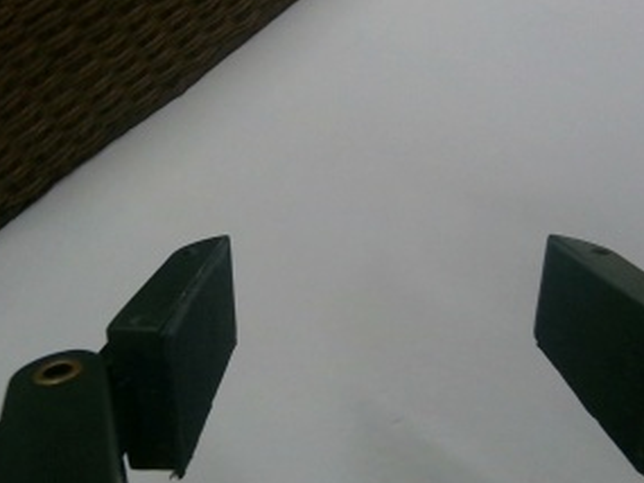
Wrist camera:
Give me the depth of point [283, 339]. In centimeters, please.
The camera is 22.6 cm from point [283, 339].
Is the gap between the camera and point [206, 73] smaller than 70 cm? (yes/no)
Yes
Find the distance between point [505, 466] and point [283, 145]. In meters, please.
About 0.217 m.
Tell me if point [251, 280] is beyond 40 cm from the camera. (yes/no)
No
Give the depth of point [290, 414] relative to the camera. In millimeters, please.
Roughly 203 mm.
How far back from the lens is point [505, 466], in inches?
Roughly 6.6 in from the viewpoint.
